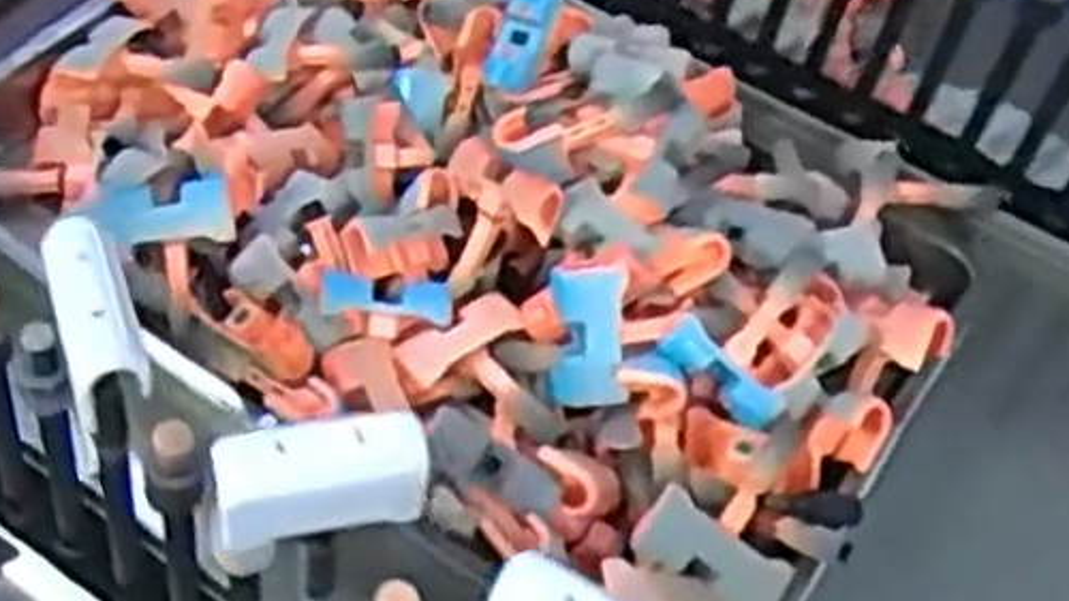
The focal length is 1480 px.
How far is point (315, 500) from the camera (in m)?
0.519
